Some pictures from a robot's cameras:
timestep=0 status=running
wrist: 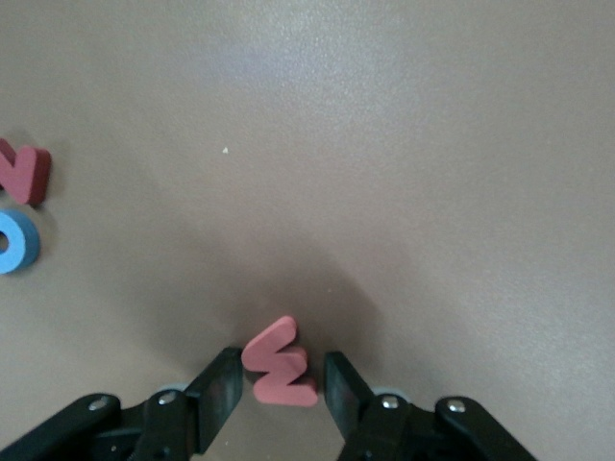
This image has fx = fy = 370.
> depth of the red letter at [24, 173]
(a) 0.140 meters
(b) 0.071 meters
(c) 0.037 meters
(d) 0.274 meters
a
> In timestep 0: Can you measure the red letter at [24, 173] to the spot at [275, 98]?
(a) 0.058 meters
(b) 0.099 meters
b
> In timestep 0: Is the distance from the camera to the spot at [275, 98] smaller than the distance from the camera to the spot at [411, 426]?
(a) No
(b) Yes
a
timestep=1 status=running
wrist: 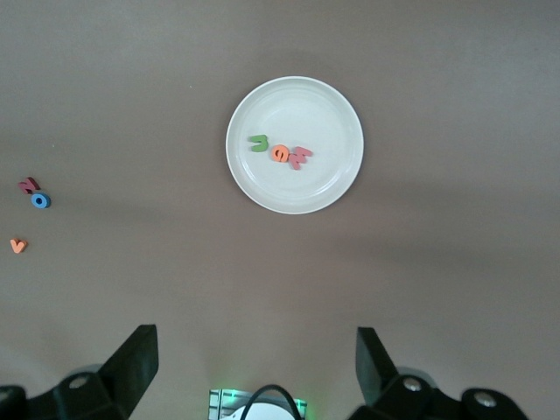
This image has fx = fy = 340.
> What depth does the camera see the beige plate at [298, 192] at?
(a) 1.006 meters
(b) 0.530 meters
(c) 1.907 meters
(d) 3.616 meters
b
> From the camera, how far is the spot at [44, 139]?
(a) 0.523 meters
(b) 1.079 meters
a
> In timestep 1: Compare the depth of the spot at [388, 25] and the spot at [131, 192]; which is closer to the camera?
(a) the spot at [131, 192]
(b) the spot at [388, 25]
b
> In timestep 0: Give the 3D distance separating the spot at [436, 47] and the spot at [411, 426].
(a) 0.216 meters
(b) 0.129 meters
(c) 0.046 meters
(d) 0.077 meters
b
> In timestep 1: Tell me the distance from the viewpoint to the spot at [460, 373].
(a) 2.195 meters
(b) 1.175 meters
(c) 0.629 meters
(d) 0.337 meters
c
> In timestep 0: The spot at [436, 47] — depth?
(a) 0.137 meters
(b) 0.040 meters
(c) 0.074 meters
a
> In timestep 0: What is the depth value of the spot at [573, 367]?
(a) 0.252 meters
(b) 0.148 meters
b
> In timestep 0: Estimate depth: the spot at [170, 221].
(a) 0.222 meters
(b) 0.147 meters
b
